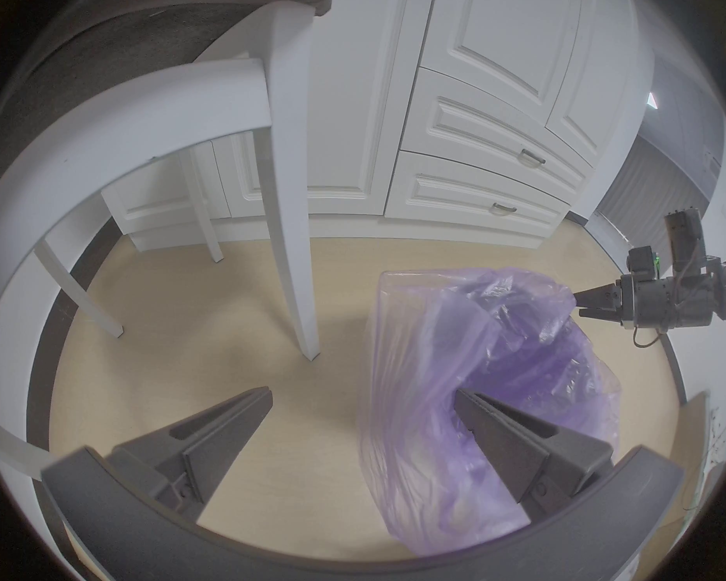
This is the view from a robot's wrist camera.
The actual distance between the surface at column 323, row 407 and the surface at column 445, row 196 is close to 57.3cm.
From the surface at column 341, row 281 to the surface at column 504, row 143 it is 55.1cm.
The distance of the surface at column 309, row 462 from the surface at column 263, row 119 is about 39.2cm.
